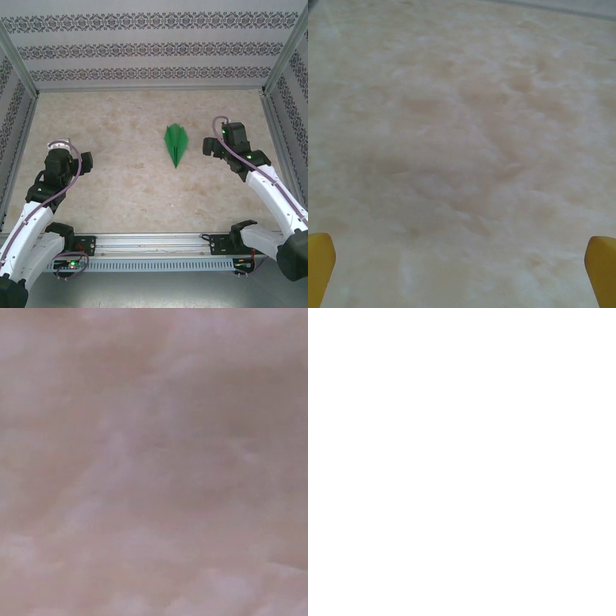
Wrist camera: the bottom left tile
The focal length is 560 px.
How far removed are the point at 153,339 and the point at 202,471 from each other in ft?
0.267

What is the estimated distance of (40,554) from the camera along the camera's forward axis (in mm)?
270

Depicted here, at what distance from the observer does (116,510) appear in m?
0.276

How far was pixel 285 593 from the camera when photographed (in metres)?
0.258

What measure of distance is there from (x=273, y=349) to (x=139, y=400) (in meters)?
0.079

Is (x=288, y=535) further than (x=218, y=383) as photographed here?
No

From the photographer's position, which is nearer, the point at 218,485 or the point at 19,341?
the point at 218,485

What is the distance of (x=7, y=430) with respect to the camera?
0.295m

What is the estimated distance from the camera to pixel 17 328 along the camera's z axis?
12.46 inches

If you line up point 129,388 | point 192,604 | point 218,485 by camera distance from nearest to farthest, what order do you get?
point 192,604
point 218,485
point 129,388

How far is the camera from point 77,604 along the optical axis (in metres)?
0.261

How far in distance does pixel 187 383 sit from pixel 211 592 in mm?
111

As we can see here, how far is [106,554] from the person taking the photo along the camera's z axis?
0.881 feet

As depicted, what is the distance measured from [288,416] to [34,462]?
0.134m

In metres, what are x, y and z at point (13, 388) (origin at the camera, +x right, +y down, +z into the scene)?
(-0.076, -0.040, 0.303)

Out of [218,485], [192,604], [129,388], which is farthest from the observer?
[129,388]

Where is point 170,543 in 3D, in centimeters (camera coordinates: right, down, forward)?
(0.8, 3.9, 26.9)

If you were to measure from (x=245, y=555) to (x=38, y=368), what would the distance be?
150 millimetres

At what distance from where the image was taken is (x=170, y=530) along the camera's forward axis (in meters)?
0.271

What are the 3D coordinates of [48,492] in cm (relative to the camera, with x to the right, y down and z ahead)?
(-5.3, 1.5, 28.1)

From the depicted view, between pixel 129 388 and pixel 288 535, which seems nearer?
pixel 288 535

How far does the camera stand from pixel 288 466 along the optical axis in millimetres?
280
